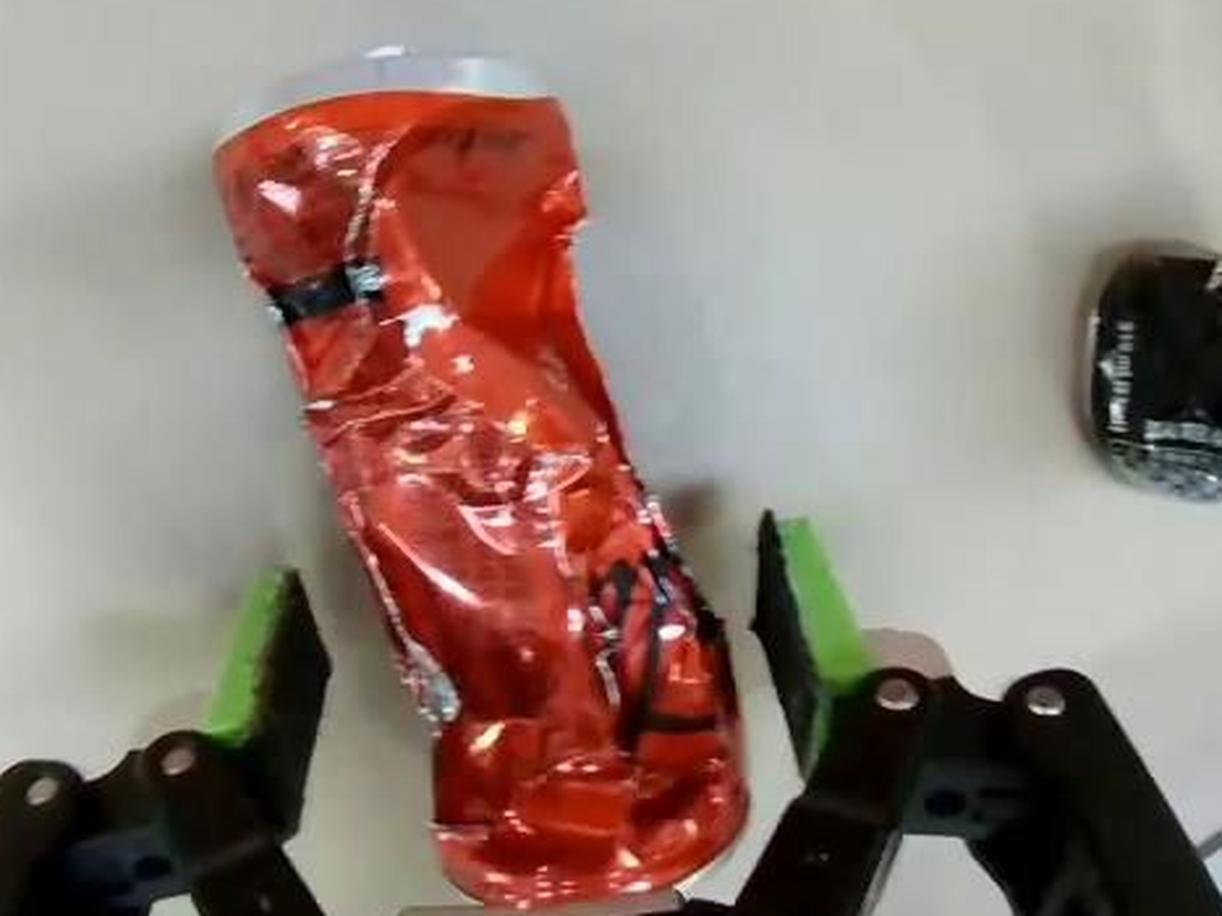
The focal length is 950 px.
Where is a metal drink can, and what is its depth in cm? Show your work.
Position in the image: (472, 524)
Endpoints: (348, 532), (623, 445)
Size in the image = sqrt((623 - 348)**2 + (532 - 445)**2) = 288 px
Real size ~ 4.0 cm
Depth = focal length * real size / size in the image = 950 * 4.0 / 288 = 13.2 cm
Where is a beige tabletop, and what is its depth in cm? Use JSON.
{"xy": [901, 82], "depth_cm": 17.0}
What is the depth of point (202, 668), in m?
0.16
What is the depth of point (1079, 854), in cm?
6.9
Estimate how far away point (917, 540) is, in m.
0.17
